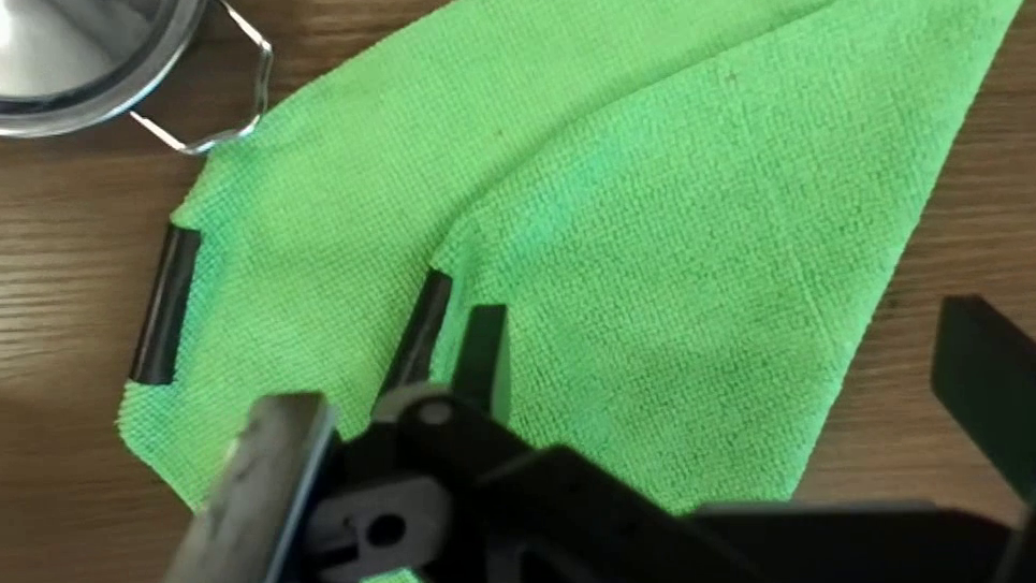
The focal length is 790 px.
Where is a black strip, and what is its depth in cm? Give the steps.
Location: (160, 335)
Endpoints: (149, 384), (188, 230)
Size in pixels = √((188 − 149)² + (384 − 230)²) = 159 px
Real size ≈ 4.7 cm
Depth = focal length × real size / size in pixels = 790 × 4.7 / 159 = 23.4 cm
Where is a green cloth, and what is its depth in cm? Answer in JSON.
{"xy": [642, 139], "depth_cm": 21.4}
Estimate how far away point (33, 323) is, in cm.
23.1
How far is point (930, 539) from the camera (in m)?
0.091
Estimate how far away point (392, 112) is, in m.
0.214
